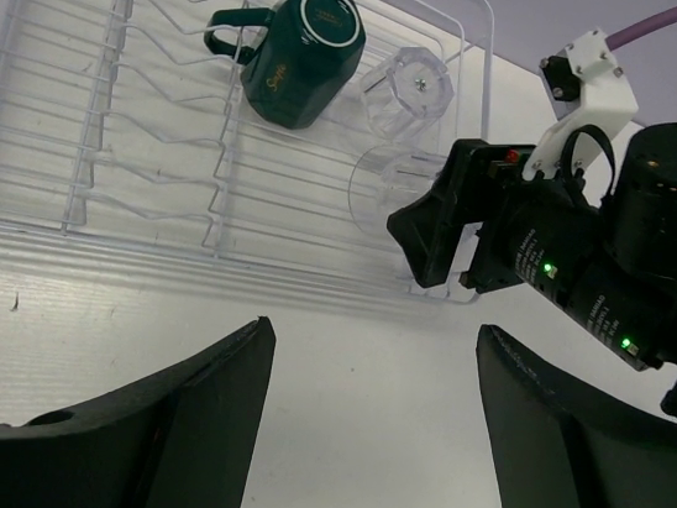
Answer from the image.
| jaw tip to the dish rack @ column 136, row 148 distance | 36cm |
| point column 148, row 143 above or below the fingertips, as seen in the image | Above |
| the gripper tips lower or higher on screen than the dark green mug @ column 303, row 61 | Lower |
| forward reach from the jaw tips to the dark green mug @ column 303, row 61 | 28cm |
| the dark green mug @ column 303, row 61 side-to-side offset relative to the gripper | Left 7cm |
